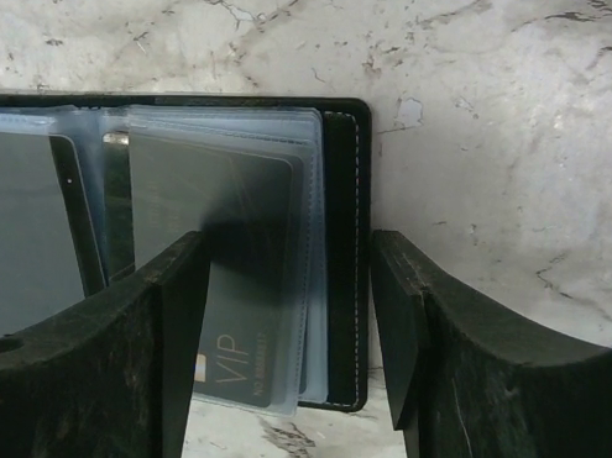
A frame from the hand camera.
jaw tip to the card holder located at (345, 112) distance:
0.039 m
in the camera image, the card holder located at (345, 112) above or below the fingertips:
above
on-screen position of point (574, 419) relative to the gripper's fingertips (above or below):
below
